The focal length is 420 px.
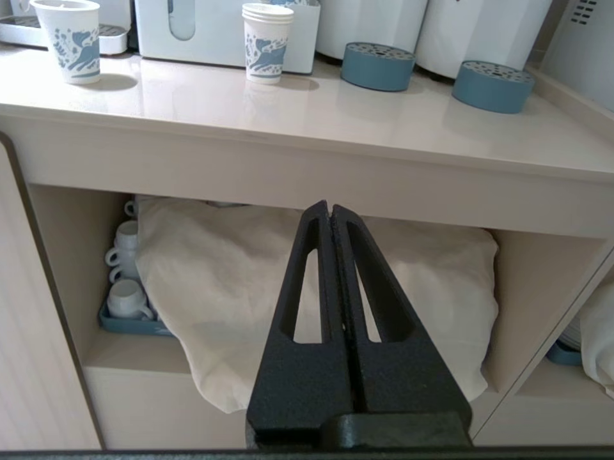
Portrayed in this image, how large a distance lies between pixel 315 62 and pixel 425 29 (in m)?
0.21

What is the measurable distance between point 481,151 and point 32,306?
693 millimetres

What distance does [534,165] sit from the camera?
524mm

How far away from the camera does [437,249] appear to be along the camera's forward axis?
0.83 m

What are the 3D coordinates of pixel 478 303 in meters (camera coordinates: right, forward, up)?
(0.339, 0.830, -0.146)

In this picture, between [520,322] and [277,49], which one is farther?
[520,322]

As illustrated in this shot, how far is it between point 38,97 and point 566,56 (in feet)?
3.04

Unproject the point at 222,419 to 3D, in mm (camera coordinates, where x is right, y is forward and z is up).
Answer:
(-177, 865, -399)

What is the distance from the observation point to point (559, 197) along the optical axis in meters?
0.56

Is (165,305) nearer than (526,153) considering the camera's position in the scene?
No

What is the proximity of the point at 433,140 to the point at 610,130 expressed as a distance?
12.04 inches

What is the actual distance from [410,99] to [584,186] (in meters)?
0.28

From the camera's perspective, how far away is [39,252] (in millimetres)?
582

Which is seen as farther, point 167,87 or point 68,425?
point 68,425

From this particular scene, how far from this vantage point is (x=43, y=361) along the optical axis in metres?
0.72

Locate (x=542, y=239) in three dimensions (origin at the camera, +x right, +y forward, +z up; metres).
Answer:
(0.418, 0.749, -0.018)

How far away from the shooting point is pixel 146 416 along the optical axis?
85.3 centimetres

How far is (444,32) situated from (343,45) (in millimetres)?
179

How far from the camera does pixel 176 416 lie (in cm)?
85.5

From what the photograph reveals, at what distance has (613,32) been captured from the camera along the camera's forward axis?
2.430 feet

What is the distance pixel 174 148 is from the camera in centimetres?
49.8
